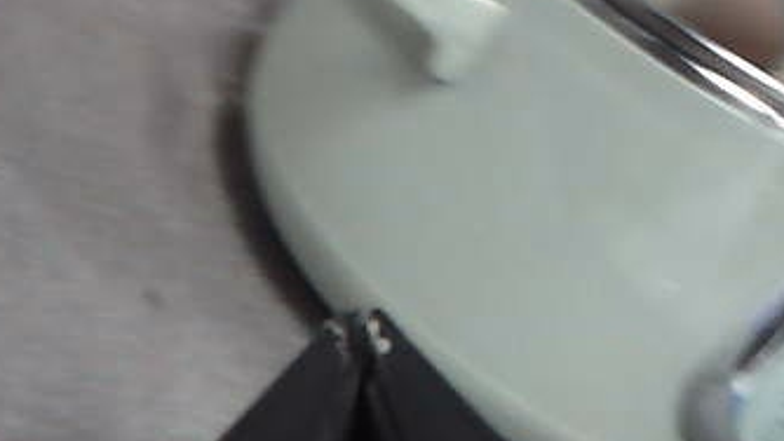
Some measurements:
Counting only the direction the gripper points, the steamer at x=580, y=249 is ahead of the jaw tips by 12cm.
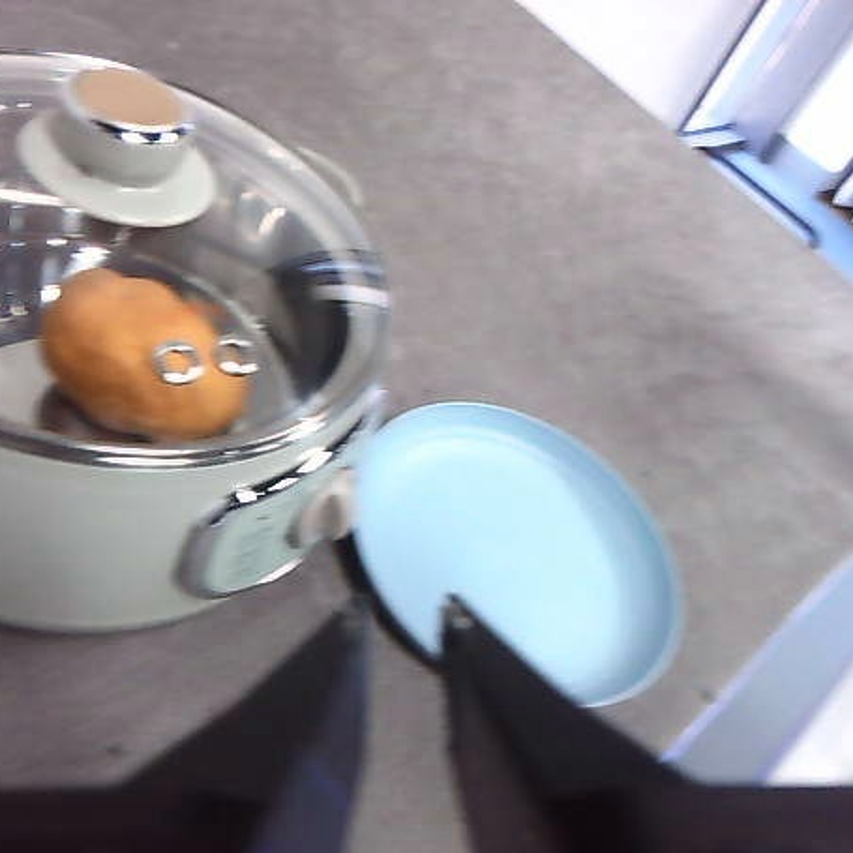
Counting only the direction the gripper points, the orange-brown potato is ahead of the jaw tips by 23cm.
